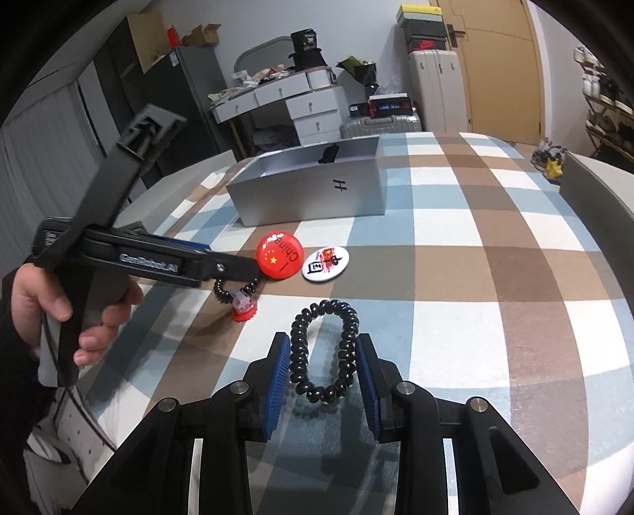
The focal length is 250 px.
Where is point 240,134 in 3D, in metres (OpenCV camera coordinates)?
(-0.661, -1.071, 1.886)

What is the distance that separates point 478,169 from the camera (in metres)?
0.292

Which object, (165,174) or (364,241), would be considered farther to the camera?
(165,174)

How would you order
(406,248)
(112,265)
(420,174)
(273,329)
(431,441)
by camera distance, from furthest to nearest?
(420,174) > (406,248) > (273,329) > (112,265) > (431,441)

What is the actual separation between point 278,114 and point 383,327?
87.61 inches

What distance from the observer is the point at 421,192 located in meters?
0.272

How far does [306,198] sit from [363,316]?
5.95 inches

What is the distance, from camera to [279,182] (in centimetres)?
26.0

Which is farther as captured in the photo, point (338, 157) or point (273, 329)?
point (338, 157)

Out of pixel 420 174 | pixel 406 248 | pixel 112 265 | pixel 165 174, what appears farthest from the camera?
pixel 165 174

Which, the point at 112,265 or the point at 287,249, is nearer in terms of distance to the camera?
the point at 112,265

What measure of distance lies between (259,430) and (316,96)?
5.684ft

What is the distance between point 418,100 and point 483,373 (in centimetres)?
171.6

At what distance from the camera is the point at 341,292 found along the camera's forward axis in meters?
0.188

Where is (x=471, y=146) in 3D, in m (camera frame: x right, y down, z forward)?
(0.290, -0.218, 0.370)

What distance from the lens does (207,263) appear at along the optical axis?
0.133 meters

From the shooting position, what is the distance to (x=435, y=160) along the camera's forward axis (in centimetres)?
34.0

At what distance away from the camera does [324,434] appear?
11.0 cm

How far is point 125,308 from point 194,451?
112mm

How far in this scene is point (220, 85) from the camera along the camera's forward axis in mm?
1708

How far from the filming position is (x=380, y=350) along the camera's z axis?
14.2 centimetres

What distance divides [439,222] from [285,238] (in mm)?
150

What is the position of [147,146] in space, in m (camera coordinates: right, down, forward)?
(-0.097, -0.066, 0.107)
